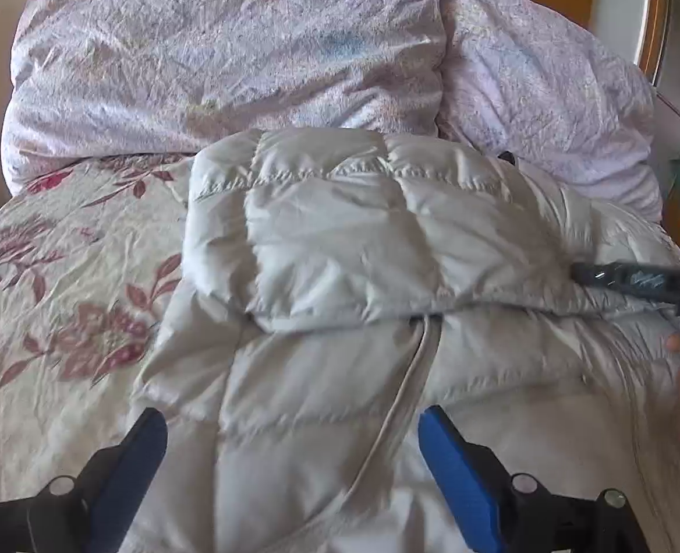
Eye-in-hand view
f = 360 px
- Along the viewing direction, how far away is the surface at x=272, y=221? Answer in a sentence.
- I'd estimate 20.9 centimeters.
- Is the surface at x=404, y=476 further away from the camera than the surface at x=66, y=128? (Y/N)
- N
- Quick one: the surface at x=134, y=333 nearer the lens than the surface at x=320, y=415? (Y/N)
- N
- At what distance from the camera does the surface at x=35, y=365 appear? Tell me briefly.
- Depth: 17.2 centimeters.
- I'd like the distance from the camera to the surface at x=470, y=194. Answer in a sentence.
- The camera is 22.6 centimeters from the surface at x=470, y=194.
